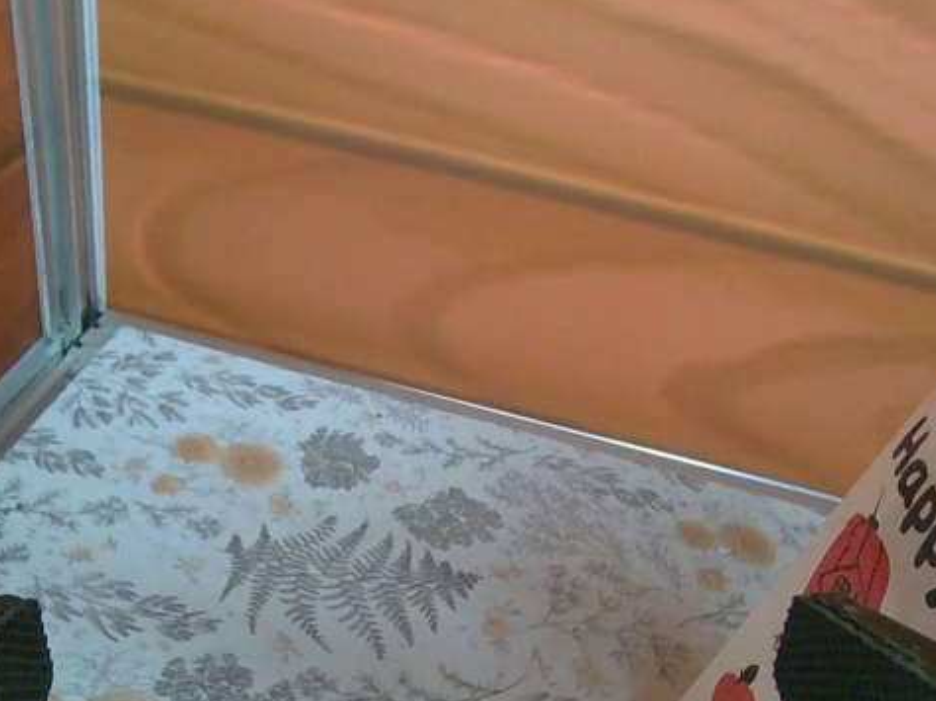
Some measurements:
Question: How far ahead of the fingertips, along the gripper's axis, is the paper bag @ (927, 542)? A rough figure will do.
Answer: 10 cm

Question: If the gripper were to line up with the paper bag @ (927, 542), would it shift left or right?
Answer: Right

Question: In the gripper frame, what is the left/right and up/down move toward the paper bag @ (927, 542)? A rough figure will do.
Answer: 14 cm to the right, then 6 cm down

